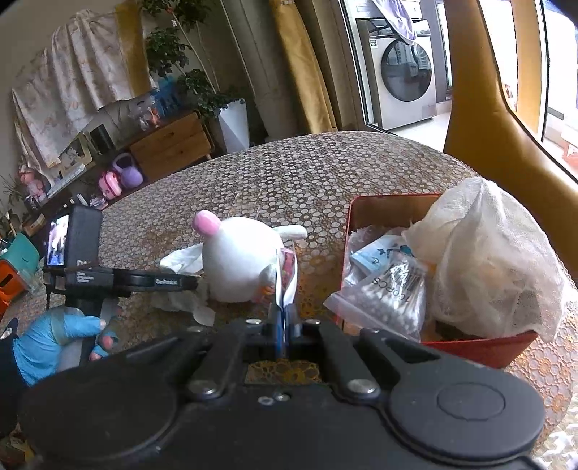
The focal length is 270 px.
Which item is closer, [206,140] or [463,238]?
[463,238]

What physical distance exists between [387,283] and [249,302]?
15.8 centimetres

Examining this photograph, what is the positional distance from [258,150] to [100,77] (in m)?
1.543

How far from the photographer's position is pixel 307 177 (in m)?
0.461

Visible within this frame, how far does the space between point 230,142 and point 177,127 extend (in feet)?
1.221

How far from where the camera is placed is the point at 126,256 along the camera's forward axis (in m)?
0.454

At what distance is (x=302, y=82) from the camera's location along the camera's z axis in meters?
1.312

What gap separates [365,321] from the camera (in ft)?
0.583

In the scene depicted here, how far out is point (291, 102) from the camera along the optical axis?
1.506 m

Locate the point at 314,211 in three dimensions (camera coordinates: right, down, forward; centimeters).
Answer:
(4.4, -5.0, 38.8)

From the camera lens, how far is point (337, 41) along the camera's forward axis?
113.7 centimetres

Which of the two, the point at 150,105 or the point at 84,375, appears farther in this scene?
the point at 150,105

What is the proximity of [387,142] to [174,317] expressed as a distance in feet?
1.609

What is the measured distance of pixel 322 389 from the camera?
60 mm

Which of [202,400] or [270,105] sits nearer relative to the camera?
[202,400]

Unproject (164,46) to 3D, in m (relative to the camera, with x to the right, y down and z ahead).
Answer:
(-0.717, -1.194, 1.156)

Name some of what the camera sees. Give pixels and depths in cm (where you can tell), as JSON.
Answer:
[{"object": "plush toy", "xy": [238, 260], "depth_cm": 25.6}, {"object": "red box", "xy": [481, 347], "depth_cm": 14.3}, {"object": "blue glove", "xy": [50, 338]}, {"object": "printed tag", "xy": [289, 268]}, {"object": "white lacy cloth", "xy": [488, 253], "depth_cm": 16.4}]

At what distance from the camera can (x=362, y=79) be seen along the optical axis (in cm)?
129.3
